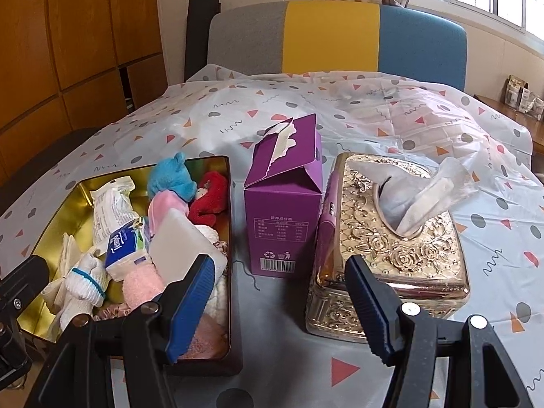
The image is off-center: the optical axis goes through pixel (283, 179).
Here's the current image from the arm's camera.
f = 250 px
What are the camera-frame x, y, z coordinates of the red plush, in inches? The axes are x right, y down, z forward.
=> (-3.6, 1.0, 11.6)
